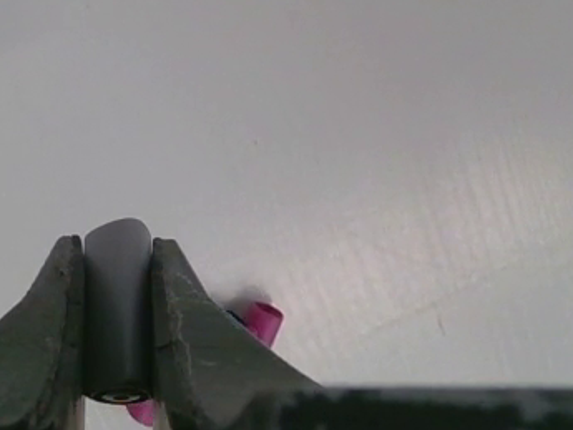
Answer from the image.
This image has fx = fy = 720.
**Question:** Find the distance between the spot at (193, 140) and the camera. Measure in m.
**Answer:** 0.216 meters

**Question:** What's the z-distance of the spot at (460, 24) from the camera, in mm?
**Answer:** 236 millimeters

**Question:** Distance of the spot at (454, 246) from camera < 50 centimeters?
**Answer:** yes

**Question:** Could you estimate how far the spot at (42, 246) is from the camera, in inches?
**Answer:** 8.2 inches

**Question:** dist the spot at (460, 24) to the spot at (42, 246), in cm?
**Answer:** 14.8 centimeters

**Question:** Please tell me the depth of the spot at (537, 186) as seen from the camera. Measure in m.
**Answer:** 0.264 meters

